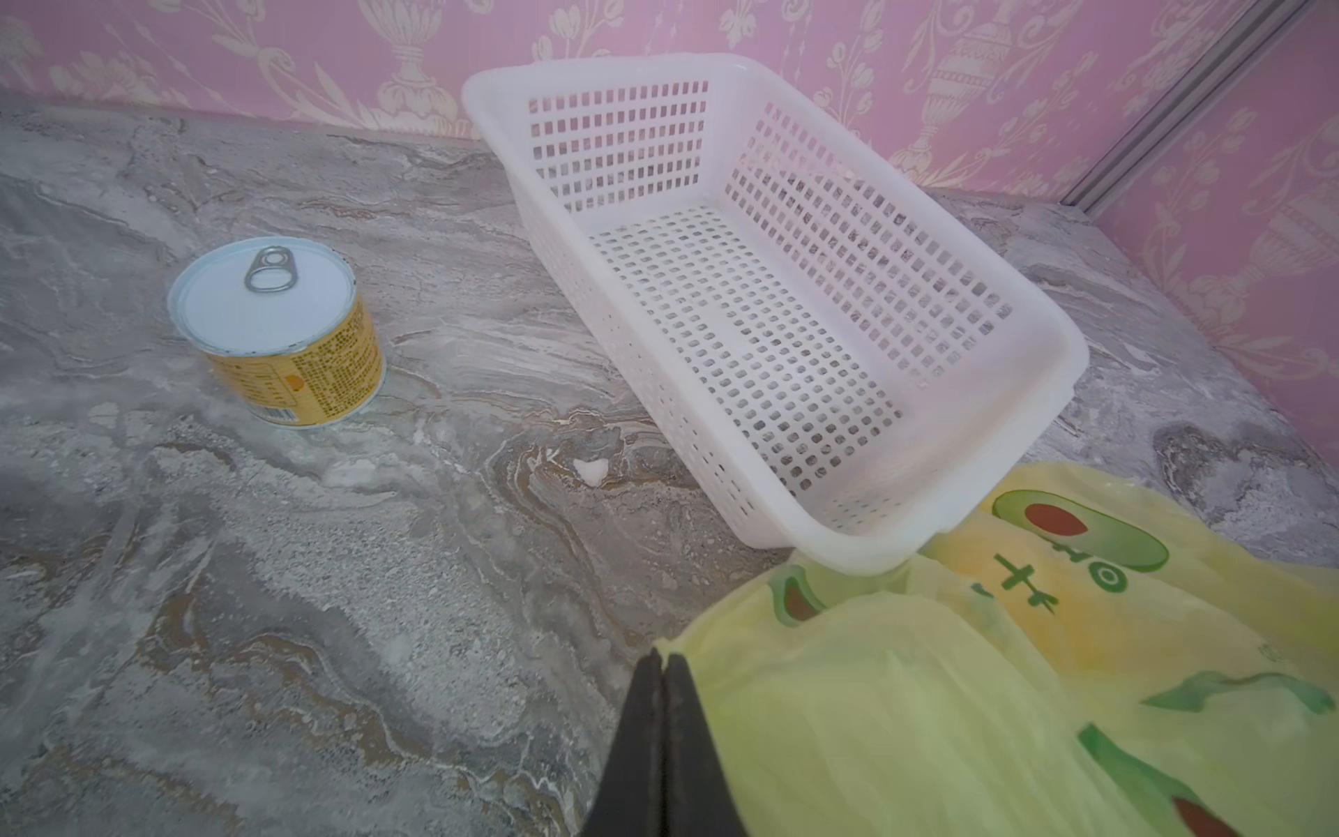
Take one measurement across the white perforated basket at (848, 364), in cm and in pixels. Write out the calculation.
Physical size ~ 35.6 cm
Edge pixels: (483, 72), (984, 494)
Size in pixels = sqrt((984 - 483)**2 + (494 - 72)**2) = 655 px
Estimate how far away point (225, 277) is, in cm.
23.1
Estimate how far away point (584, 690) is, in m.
0.226
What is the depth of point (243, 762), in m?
0.187
